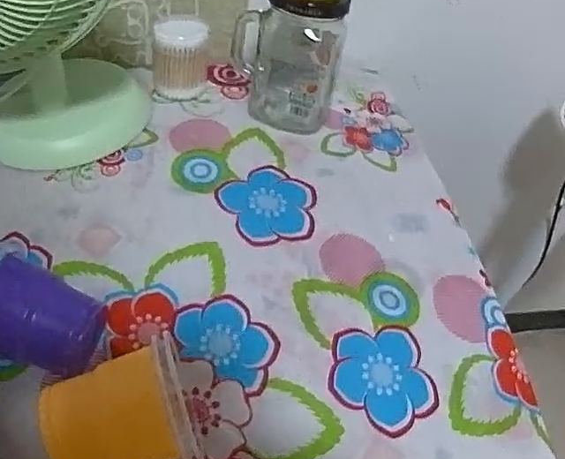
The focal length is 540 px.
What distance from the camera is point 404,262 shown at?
17.34 inches

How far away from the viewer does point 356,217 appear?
18.33 inches

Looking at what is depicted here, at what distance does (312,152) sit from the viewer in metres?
0.518

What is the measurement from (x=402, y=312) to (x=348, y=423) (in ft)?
0.342

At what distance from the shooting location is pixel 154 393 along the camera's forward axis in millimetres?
259

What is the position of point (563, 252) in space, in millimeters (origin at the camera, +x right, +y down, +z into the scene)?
(629, 24, 1100)

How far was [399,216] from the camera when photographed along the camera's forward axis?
476 millimetres

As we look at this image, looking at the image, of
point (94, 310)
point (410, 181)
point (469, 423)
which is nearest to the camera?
point (94, 310)

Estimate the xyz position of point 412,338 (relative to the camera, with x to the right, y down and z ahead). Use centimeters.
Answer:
(9.8, 7.7, 39.0)

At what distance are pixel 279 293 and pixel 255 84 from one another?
22.3cm

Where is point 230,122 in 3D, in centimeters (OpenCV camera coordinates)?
(-4.8, -10.7, 53.2)

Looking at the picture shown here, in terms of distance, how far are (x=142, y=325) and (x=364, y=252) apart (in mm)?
186

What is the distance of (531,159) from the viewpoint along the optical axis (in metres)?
0.840

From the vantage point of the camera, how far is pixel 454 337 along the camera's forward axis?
397mm

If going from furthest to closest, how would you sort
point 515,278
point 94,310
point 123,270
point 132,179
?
point 515,278, point 132,179, point 123,270, point 94,310

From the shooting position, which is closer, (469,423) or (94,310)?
(94,310)

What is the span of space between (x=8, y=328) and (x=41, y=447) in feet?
0.257

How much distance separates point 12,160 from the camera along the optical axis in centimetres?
45.2

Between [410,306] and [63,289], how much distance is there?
0.254 meters

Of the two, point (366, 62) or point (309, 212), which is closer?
point (309, 212)

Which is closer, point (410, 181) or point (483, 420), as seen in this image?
point (483, 420)

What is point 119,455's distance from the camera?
0.850 ft

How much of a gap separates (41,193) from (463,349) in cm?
36.7
